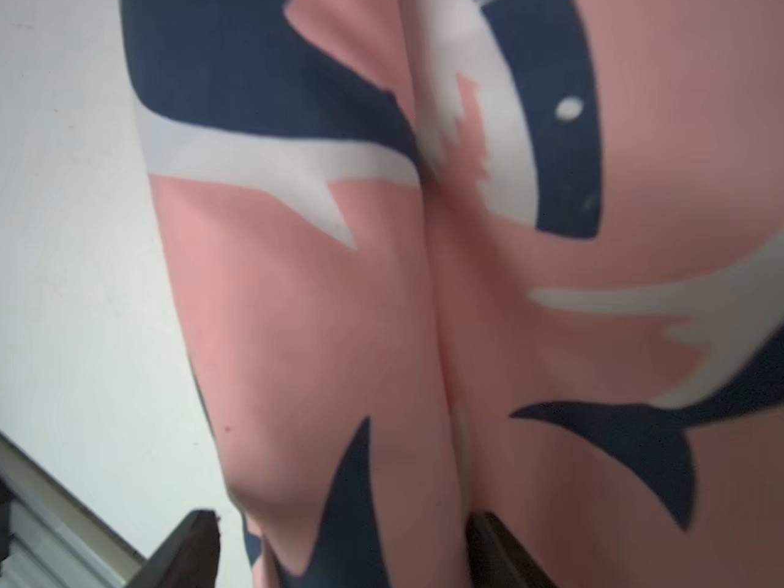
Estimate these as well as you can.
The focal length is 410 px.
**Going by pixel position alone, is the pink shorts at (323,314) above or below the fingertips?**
above

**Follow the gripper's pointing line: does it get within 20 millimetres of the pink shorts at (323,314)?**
no

